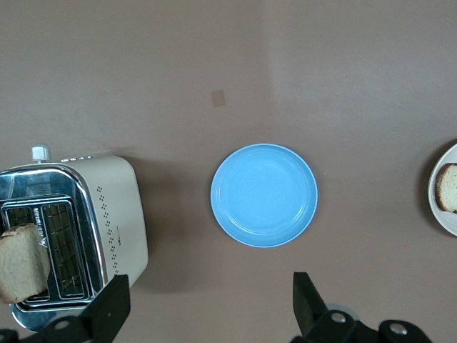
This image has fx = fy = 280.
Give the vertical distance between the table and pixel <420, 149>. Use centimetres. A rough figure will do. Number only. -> 0
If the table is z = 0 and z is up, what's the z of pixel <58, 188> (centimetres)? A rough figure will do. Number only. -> 18
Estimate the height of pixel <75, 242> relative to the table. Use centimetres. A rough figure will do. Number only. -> 18
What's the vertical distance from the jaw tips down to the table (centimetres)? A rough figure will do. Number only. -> 38
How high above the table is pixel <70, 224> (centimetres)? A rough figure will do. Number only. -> 18
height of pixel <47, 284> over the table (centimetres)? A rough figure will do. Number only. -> 18
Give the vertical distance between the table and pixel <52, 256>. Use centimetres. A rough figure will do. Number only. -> 18
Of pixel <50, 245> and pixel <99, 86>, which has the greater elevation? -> pixel <50, 245>
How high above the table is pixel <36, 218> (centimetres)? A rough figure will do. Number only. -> 18
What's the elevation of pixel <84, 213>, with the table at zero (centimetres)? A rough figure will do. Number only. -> 18
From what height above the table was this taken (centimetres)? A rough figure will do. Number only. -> 53
